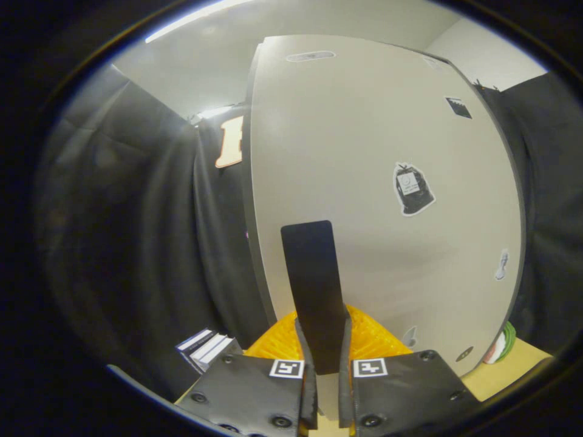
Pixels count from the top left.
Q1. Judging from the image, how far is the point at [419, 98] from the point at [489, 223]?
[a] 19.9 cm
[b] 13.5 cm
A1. [a] 19.9 cm

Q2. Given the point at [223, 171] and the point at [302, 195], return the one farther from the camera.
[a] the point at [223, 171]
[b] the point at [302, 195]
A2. [a] the point at [223, 171]

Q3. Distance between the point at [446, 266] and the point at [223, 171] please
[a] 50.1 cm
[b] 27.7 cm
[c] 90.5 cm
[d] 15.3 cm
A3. [c] 90.5 cm

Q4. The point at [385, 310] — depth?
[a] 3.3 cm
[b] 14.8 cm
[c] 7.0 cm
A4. [b] 14.8 cm

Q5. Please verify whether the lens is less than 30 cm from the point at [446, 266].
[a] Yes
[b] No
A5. [a] Yes

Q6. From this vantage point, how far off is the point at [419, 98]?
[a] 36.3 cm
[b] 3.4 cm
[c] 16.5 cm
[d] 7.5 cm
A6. [c] 16.5 cm

